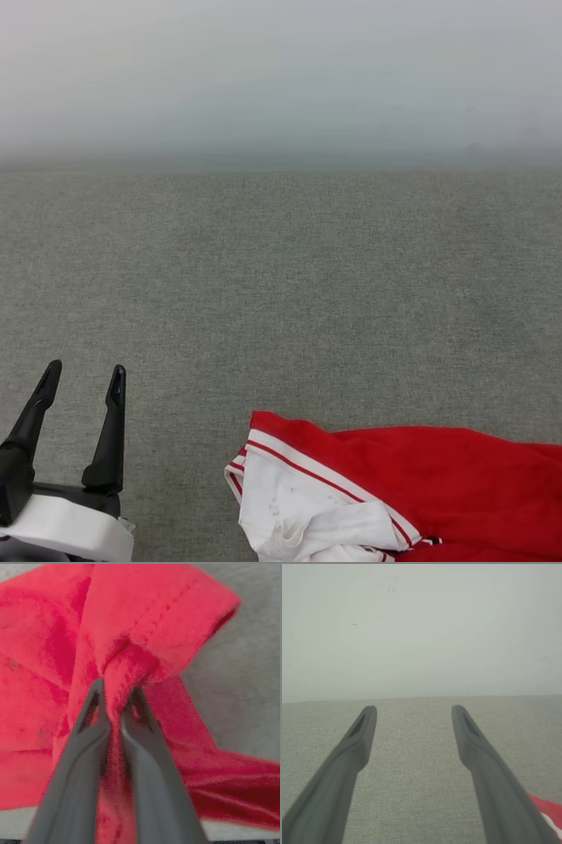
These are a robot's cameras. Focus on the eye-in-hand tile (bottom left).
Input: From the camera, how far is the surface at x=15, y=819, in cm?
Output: 21 cm
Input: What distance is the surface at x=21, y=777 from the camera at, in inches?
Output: 7 in
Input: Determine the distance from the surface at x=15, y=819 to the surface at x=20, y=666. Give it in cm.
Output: 12 cm
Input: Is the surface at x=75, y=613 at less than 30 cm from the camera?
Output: Yes
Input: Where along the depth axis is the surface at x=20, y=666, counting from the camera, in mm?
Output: 160 mm
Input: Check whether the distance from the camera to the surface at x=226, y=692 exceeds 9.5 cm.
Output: Yes
